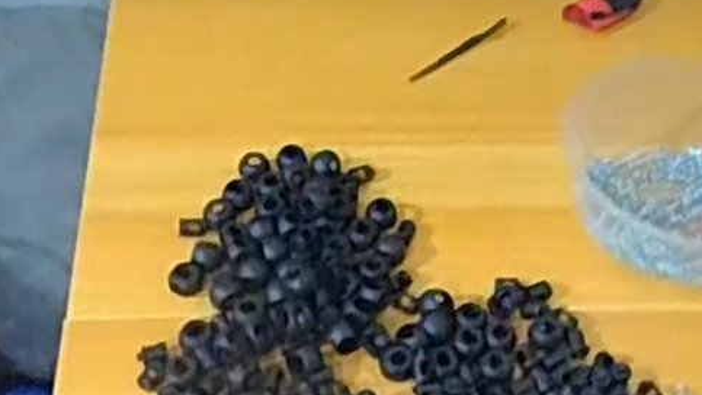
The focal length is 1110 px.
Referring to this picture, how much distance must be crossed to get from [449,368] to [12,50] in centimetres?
44.4

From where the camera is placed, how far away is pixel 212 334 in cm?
53.8

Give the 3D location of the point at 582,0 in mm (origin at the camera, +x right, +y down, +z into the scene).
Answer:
(152, -130, 728)

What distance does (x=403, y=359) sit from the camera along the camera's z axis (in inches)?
20.90

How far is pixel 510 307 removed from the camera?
22.06 inches

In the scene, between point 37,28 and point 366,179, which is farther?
point 37,28

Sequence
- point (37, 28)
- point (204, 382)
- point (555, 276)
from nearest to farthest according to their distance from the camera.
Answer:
point (204, 382), point (555, 276), point (37, 28)

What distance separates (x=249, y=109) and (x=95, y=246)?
13.2 cm

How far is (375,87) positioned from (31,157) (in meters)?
0.345

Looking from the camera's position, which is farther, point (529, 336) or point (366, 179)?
point (366, 179)

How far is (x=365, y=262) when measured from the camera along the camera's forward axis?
569 mm

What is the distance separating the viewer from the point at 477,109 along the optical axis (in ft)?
2.200

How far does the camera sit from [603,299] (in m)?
0.565

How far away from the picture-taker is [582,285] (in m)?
0.573

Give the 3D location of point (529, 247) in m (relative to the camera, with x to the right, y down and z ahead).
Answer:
(0.096, 0.027, 0.592)

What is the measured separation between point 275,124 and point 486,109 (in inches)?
5.04

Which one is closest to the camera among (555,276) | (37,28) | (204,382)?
(204,382)

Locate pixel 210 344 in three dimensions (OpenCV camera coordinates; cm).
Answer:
(-6.8, 7.1, 53.5)

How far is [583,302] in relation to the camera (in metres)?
0.564

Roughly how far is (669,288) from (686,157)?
0.322 ft

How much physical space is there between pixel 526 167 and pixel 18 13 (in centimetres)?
38.2

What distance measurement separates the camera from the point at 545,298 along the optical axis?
1.862 feet

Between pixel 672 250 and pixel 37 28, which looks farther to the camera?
pixel 37 28
